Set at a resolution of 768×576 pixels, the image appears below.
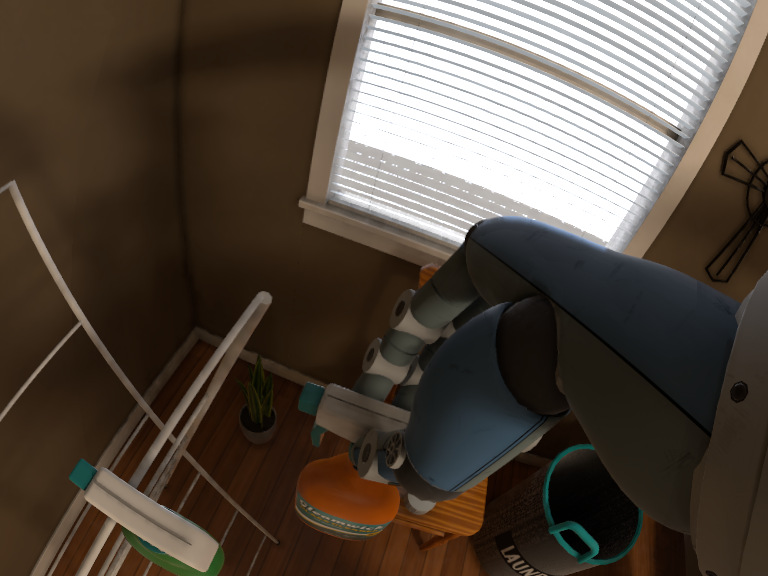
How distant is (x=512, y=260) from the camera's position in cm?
14.0

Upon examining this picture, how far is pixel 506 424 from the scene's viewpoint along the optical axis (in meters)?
0.114

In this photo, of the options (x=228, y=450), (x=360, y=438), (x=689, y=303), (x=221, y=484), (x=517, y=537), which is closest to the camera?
(x=689, y=303)

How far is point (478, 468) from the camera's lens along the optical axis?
0.424 feet

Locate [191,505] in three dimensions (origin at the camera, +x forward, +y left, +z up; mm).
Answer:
(1207, 715, -808)

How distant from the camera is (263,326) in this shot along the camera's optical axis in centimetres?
154.3

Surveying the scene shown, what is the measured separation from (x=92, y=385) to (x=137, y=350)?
251mm

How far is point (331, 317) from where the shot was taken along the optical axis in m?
1.393

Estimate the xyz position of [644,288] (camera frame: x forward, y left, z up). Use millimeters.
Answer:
(83, -63, 0)

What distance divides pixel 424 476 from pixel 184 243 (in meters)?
1.470

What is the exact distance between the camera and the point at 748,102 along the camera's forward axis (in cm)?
57.3

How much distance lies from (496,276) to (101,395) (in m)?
1.437

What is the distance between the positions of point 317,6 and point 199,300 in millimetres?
1248

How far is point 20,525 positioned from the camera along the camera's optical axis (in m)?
0.702

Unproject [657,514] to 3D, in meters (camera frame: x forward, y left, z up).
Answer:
(0.070, -0.067, -0.055)

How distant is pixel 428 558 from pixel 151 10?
1976 mm

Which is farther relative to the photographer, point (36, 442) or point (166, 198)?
point (166, 198)

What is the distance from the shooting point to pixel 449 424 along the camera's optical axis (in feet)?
0.411

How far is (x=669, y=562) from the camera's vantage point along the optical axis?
1.330 meters

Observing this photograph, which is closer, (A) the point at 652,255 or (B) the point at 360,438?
(B) the point at 360,438

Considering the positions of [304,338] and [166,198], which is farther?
[304,338]

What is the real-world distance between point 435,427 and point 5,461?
1.248 meters

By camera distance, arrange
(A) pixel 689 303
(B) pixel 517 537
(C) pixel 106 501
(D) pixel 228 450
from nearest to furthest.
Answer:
(A) pixel 689 303, (C) pixel 106 501, (B) pixel 517 537, (D) pixel 228 450
